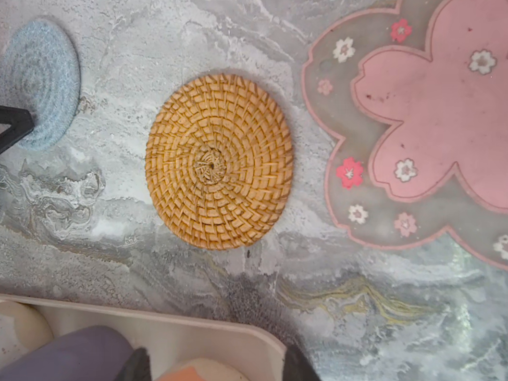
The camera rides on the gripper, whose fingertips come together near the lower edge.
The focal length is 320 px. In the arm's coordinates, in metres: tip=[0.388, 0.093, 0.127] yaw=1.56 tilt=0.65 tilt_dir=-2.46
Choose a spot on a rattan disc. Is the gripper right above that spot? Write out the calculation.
Rattan disc: pixel (219, 159)
Where the gripper would land: (292, 272)
Gap right in the image ≈ -0.045 m
Gap up in the image ≈ 0.065 m
Image right, in the arm's axes = (cos(yaw), sin(yaw)) = (cos(1.56), sin(1.56)) = (0.011, 1.000)
Image up, in the arm's axes = (-sin(yaw), cos(yaw)) = (-1.000, 0.011)
Move = gap right × image right + gap up × image up = -0.045 × (0.011, 1.000) + 0.065 × (-1.000, 0.011) = (-0.065, -0.044) m
Goal = tip + move = (0.388, 0.093) + (-0.065, -0.044) = (0.323, 0.049) m
Length of the move = √((-0.065)² + (-0.044)²) = 0.078 m
Lined up (within 0.02 m)? 0.078 ≥ 0.02, so no
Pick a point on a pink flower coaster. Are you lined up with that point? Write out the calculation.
Pink flower coaster: pixel (474, 99)
Where the gripper would land: (292, 272)
Gap right in the image ≈ 0.088 m
Gap up in the image ≈ 0.087 m
Image right, in the arm's axes = (cos(yaw), sin(yaw)) = (cos(1.56), sin(1.56)) = (0.011, 1.000)
Image up, in the arm's axes = (-sin(yaw), cos(yaw)) = (-1.000, 0.011)
Move = gap right × image right + gap up × image up = 0.088 × (0.011, 1.000) + 0.087 × (-1.000, 0.011) = (-0.086, 0.089) m
Goal = tip + move = (0.388, 0.093) + (-0.086, 0.089) = (0.302, 0.182) m
Length of the move = √((-0.086)² + 0.089²) = 0.124 m
Lined up (within 0.02 m)? 0.124 ≥ 0.02, so no
